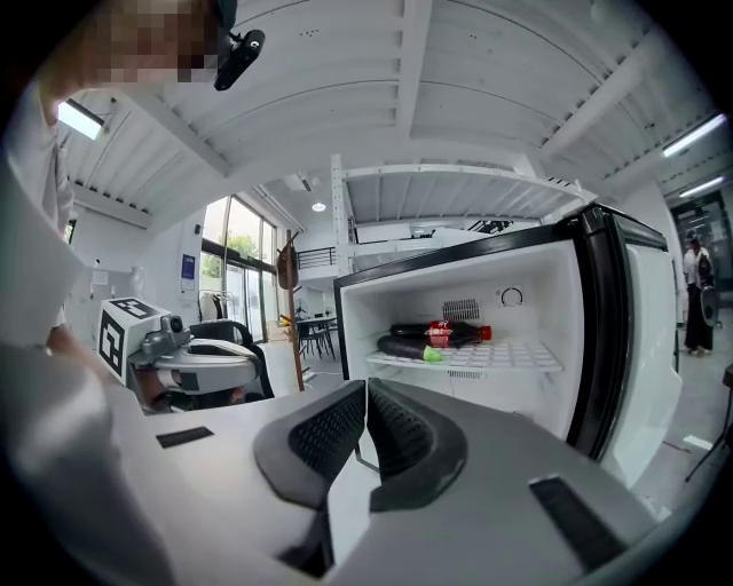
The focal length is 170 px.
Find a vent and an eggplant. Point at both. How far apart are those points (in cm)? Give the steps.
Vent: pixel (462, 310), depth ≈ 38.3 cm
Eggplant: pixel (414, 348), depth ≈ 31.1 cm
Difference across the image ≈ 15.3 cm
Depth difference = 38.3 - 31.1 = 7.2 cm
Total distance = √(difference across the image² + depth difference²) = √(15.3² + 7.2²) = 16.9 cm
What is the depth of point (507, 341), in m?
0.310
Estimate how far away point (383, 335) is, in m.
0.427
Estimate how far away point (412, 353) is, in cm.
30.7
